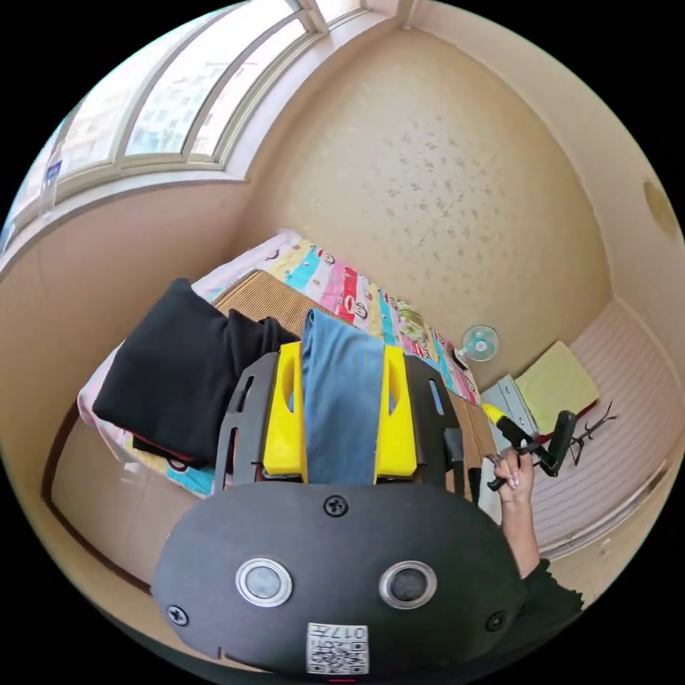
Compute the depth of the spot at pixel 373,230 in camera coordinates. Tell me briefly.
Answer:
1.46 metres from the camera.
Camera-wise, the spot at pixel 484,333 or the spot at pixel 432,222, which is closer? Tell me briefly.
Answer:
The spot at pixel 432,222, it seems.
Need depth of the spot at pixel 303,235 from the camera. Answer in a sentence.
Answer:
The depth is 1.48 metres.
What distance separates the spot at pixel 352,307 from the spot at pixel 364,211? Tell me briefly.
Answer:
About 0.82 metres apart.
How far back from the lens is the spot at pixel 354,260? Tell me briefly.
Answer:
Looks like 1.63 metres.
